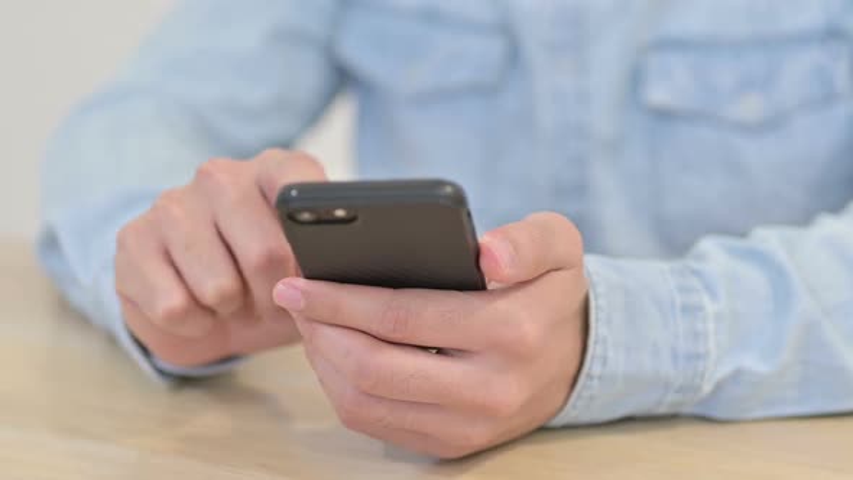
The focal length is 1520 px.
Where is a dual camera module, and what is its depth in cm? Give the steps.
Position in the image: (324, 216)
Endpoints: (291, 217), (357, 214)
Apparent span = √((357 − 291)² + (217 − 214)²) = 66 px
Real span ≈ 2.4 cm
Depth = focal length × real span ÷ apparent span = 1520 × 2.4 ÷ 66 = 55.3 cm
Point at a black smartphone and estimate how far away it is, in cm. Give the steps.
Position in the image: (383, 233)
Endpoints: (279, 217), (477, 247)
Apparent span = √((477 − 279)² + (247 − 217)²) = 200 px
Real span ≈ 7.3 cm
Depth = focal length × real span ÷ apparent span = 1520 × 7.3 ÷ 200 = 55.5 cm
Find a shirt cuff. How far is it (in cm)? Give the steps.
Position in the image: (641, 343)
Endpoints: (613, 420), (668, 262)
Apparent span = √((668 − 613)² + (420 − 262)²) = 167 px
Real span ≈ 7.1 cm
Depth = focal length × real span ÷ apparent span = 1520 × 7.1 ÷ 167 = 64.6 cm
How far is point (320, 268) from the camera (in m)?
0.579
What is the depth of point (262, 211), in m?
0.660
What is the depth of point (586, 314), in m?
0.631
